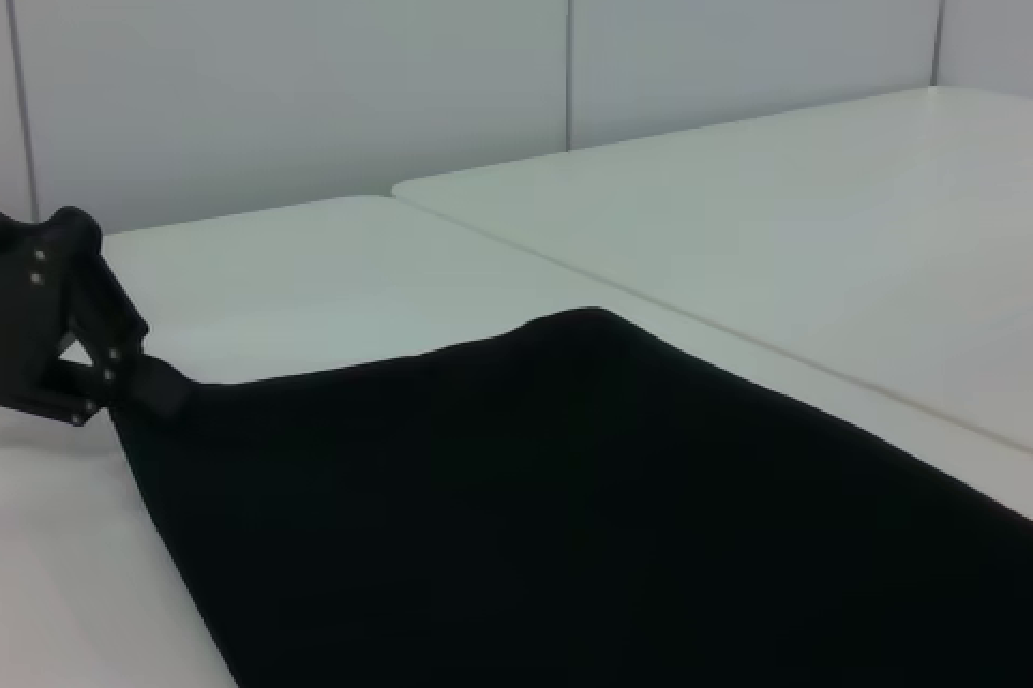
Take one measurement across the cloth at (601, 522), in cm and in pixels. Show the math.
Actual size ≈ 28.4 cm
Edges: (157, 524), (1030, 521)
Size in the image = √((1030 − 157)² + (524 − 521)²) = 873 px
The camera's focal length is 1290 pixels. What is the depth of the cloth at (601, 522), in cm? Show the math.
Depth = focal length × actual size / size in the image = 1290 × 28.4 / 873 = 42.0 cm
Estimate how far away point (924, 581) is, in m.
0.391
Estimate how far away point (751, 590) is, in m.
0.387
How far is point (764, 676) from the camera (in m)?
0.346
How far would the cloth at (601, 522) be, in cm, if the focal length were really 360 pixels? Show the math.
Depth = focal length × actual size / size in the image = 360 × 28.4 / 873 = 11.7 cm
